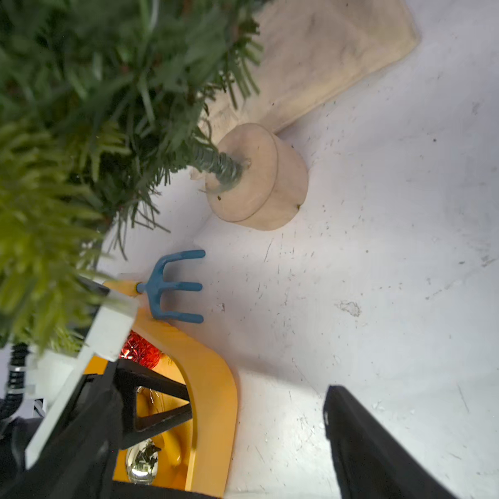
The red ornament near <139, 348> is at a depth of three hundred twenty-nine millimetres.
Along the gripper's own axes, the shiny gold ornament near <142, 464> is offset from the fingertips by eighty-six millimetres left, two hundred forty-eight millimetres down and one hundred nine millimetres forward.
Compared with the fingertips, the red ornament near <139, 348> sits off to the side by ninety-eight millimetres left.
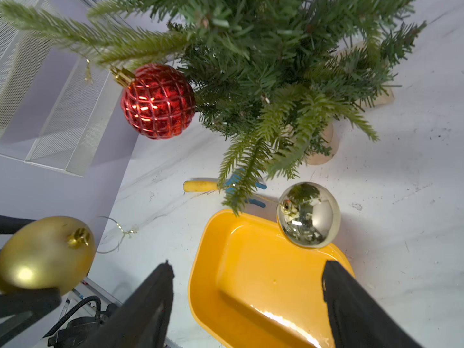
The red faceted ornament near <157, 101> is at a depth of one hundred sixty-one millimetres.
Compared with the fingertips, the matte gold ornament near <44, 256> sits off to the side by one hundred forty-eight millimetres left.
